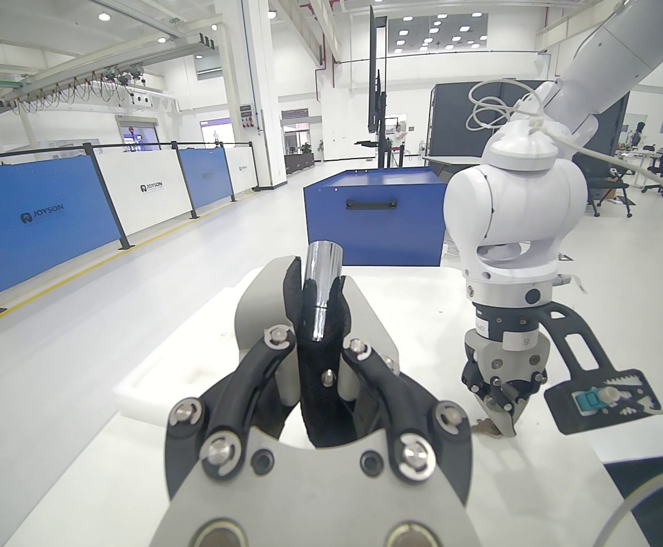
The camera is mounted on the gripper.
Q1. farther from camera: the spot at [301, 90] or the spot at [141, 109]?
A1. the spot at [301, 90]

Q2. Tell me how far it is between the spot at [403, 499] and the spot at [268, 244]. Give it in m.
A2. 2.88m

Q3. what is the distance from camera to the spot at [249, 48] minus the distance to the spot at [403, 499]
Give it in m.
A3. 4.47m

Q4. Find the real distance, not the image one, between the spot at [359, 57] and the spot at [249, 48]. Give it in m.
A4. 3.30m

Q5. Please tell me the depth of the spot at [268, 244] as seen from the camera. Give it in m.
A5. 2.82m

Q6. Find the depth of the spot at [359, 57]. Give it in m.
A6. 6.52m

Q7. Please tell me the depth of the spot at [447, 64] as seen from the camera. Give it in m.
A7. 5.92m

Q8. How far do you reckon the spot at [301, 90] is from the spot at [141, 109] (m)?
A8. 3.94m

